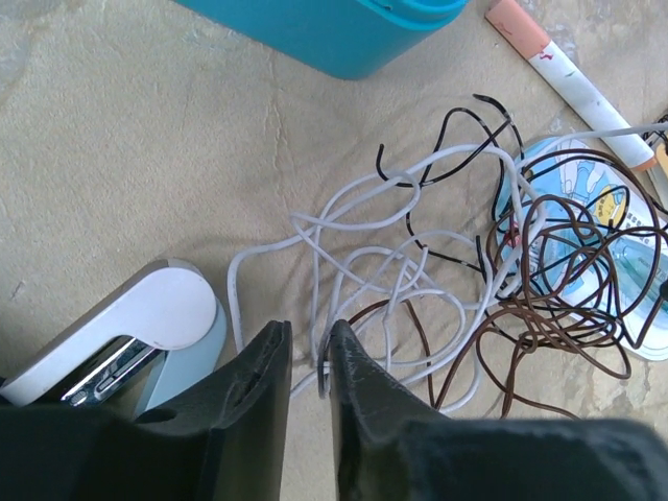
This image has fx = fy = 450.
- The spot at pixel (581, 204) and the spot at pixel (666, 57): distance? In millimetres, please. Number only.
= 104
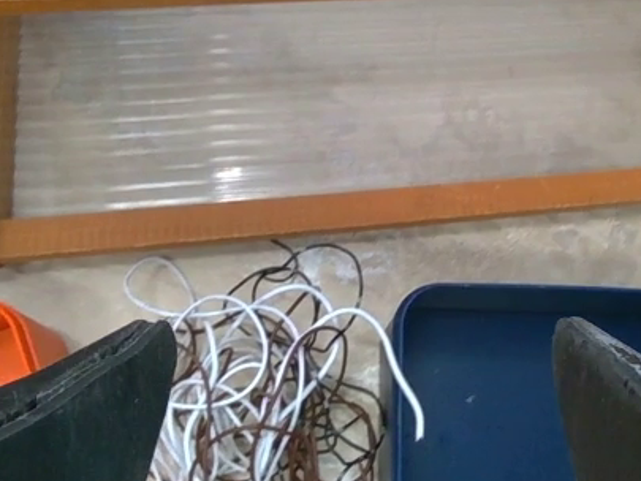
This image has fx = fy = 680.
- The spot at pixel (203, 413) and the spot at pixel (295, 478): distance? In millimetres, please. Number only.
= 49
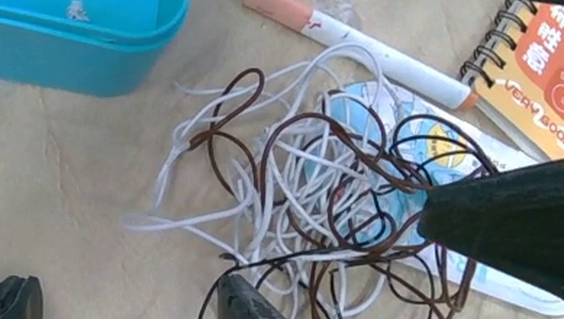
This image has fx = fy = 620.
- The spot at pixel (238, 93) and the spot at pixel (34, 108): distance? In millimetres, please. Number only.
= 89
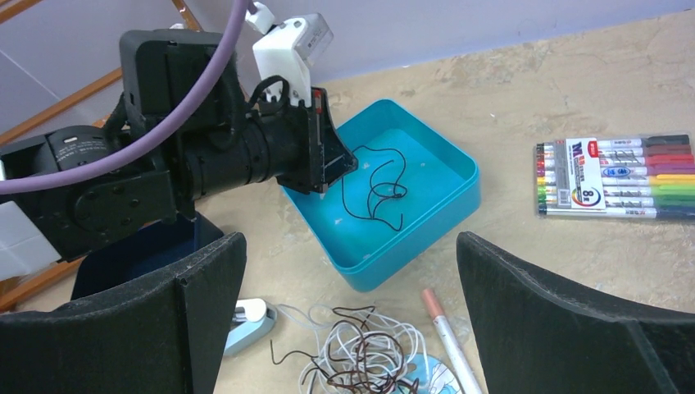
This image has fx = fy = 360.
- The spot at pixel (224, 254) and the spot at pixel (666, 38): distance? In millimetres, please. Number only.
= 601
